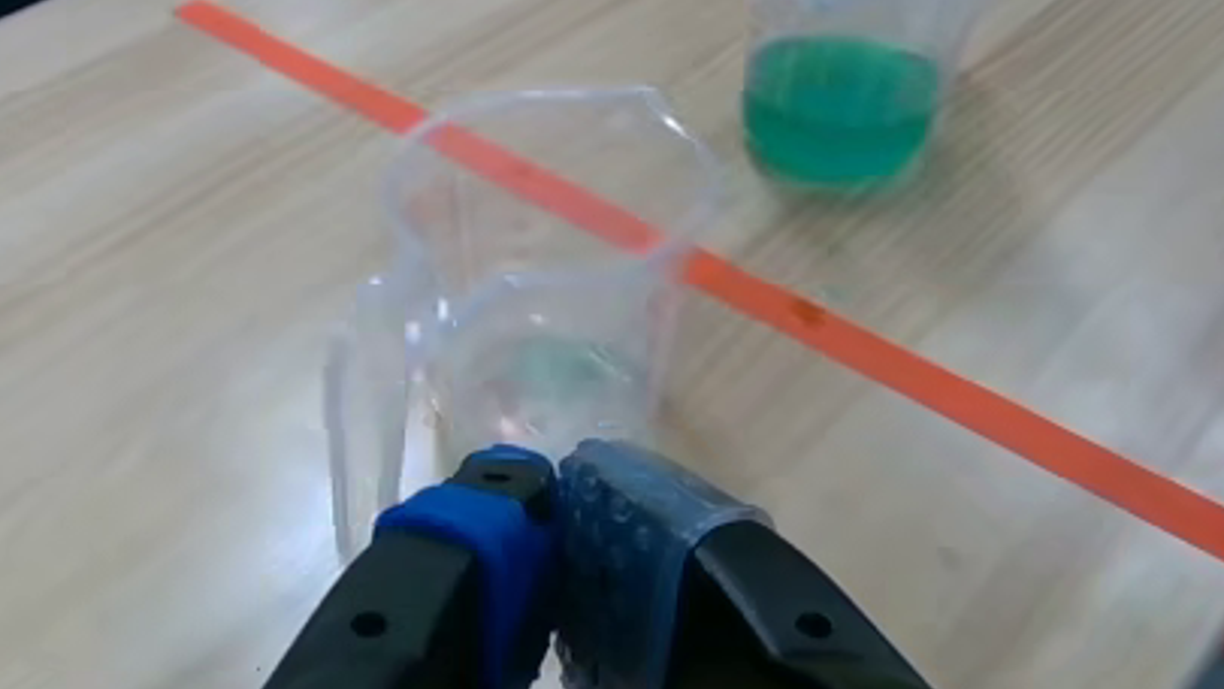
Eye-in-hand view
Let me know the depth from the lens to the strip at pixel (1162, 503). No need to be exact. roughly 0.35 m
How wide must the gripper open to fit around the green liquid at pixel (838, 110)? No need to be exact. roughly 0.07 m
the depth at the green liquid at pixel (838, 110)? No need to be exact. roughly 0.44 m
